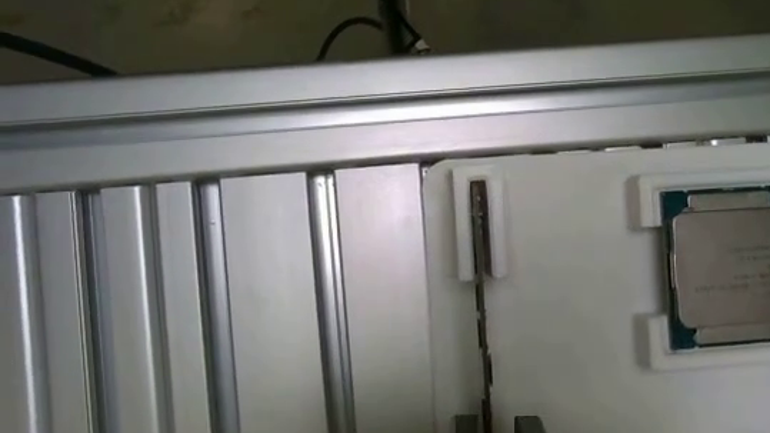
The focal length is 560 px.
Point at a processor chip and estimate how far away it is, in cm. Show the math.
Pixel: (732, 237)
Edges: (727, 189), (737, 343)
Span in pixels = sqrt((737 - 727)^2 + (343 - 189)^2) = 154 px
Actual span ≈ 5.1 cm
Distance from the camera = focal length * actual span / span in pixels = 560 * 5.1 / 154 = 18.5 cm
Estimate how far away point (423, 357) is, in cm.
19.6
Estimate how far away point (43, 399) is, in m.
0.189
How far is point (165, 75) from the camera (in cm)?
19.6
